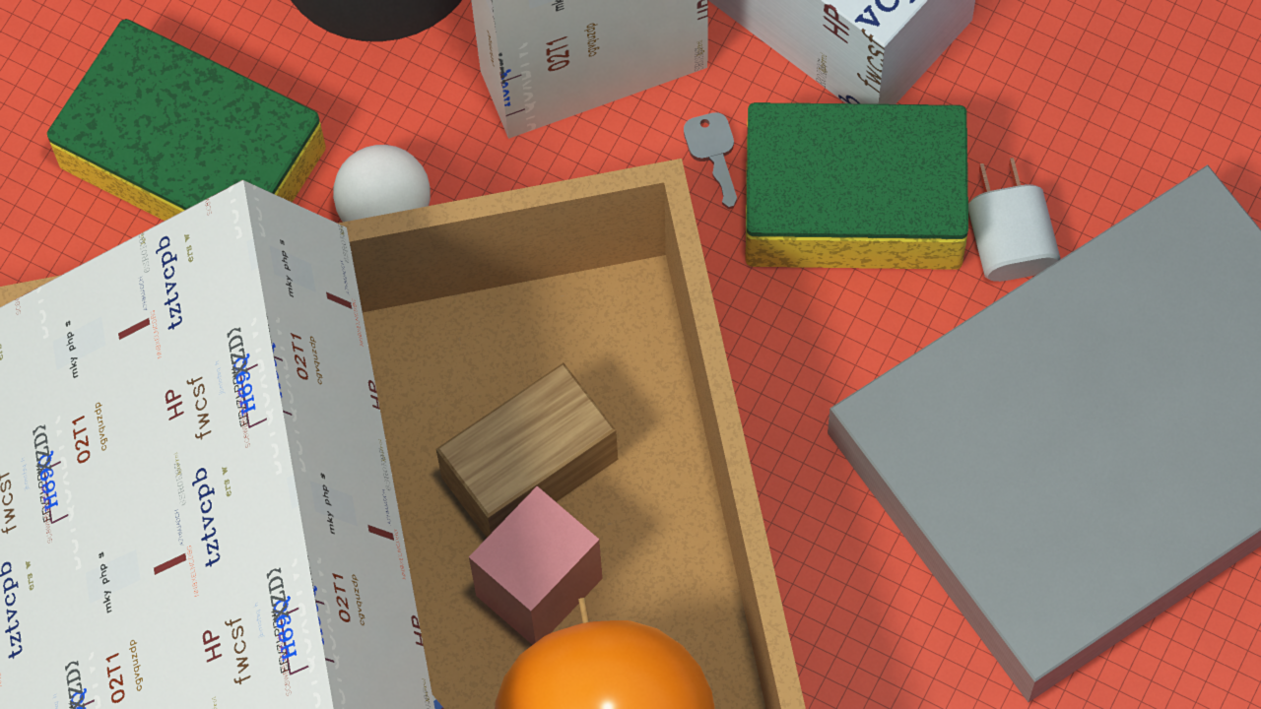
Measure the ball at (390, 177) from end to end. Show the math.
Actual size ≈ 3.7 cm
Endpoints: (333, 188), (423, 171)
Size in the image = √((423 − 333)² + (188 − 171)²) = 92 px
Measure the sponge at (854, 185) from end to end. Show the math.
Actual size ≈ 8.9 cm
Endpoints: (746, 184), (967, 187)
Size in the image = √((967 − 746)² + (187 − 184)²) = 221 px
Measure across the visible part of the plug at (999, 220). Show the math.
Actual size ≈ 3.1 cm
Endpoints: (972, 228), (1047, 209)
Size in the image = √((1047 − 972)² + (228 − 209)²) = 77 px
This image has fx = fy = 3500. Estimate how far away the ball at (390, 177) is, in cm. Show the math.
Distance from the camera = focal length × actual size ÷ size in the image = 3500 × 3.7 ÷ 92 = 140.8 cm
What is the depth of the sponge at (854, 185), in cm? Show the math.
Distance from the camera = focal length × actual size ÷ size in the image = 3500 × 8.9 ÷ 221 = 141.0 cm
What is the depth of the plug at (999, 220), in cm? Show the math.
Distance from the camera = focal length × actual size ÷ size in the image = 3500 × 3.1 ÷ 77 = 140.9 cm
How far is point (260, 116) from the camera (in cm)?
143.8
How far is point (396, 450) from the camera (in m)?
1.414
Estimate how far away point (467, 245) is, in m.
1.396
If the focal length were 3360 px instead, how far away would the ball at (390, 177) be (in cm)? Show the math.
Distance from the camera = focal length × actual size ÷ size in the image = 3360 × 3.7 ÷ 92 = 135.1 cm
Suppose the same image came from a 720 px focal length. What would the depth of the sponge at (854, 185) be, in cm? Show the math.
Distance from the camera = focal length × actual size ÷ size in the image = 720 × 8.9 ÷ 221 = 29.0 cm
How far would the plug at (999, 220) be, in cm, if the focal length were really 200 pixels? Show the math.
Distance from the camera = focal length × actual size ÷ size in the image = 200 × 3.1 ÷ 77 = 8.1 cm
